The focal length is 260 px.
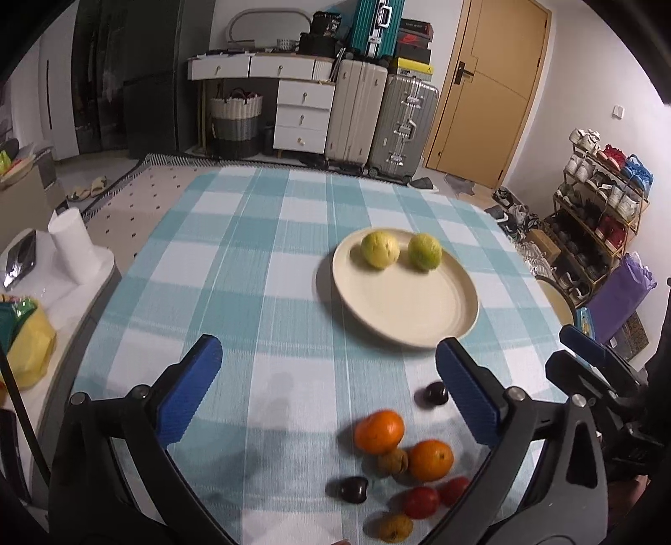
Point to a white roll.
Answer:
(71, 243)

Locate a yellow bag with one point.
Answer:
(29, 348)

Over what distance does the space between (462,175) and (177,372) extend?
9.668ft

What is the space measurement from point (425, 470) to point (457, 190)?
241.1cm

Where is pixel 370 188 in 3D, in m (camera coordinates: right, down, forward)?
(0.100, -0.179, 0.596)

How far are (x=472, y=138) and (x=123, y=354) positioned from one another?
9.480 ft

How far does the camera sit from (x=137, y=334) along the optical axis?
240 mm

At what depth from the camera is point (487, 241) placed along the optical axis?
1.724 ft

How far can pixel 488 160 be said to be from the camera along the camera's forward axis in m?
2.25

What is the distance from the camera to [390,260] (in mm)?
363

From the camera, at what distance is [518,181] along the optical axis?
2.19 meters

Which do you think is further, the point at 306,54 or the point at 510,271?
the point at 306,54

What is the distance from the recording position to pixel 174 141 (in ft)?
5.19

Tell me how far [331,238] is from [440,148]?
2.40 m

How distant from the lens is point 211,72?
1325 mm

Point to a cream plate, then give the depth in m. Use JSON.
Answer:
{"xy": [424, 312], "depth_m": 0.339}

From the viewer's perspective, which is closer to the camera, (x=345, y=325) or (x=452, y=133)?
(x=345, y=325)

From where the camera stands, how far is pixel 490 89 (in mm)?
1711

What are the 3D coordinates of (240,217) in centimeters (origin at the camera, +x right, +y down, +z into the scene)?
(-15.7, -8.1, 43.5)

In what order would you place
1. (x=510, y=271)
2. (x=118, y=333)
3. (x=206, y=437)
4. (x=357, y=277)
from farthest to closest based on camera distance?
(x=510, y=271) → (x=357, y=277) → (x=118, y=333) → (x=206, y=437)
